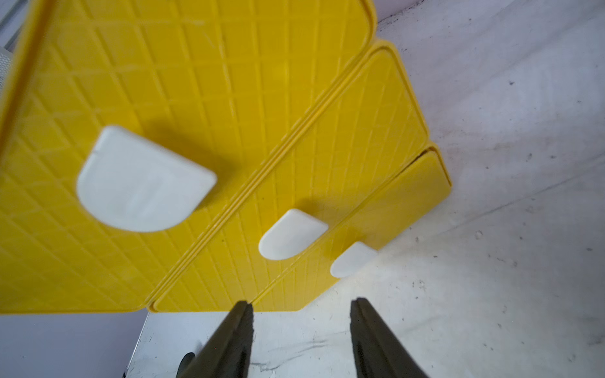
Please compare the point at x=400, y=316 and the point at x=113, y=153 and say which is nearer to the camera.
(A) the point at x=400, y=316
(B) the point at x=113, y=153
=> (B)
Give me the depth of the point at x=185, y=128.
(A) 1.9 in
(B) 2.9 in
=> (B)
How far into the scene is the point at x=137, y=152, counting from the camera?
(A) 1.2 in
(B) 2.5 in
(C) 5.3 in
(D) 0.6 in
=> (B)
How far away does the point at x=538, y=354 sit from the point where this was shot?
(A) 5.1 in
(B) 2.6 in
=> (A)
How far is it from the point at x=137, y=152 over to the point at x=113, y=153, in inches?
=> 0.2 in.
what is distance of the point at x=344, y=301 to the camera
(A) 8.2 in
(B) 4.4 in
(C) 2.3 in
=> (A)
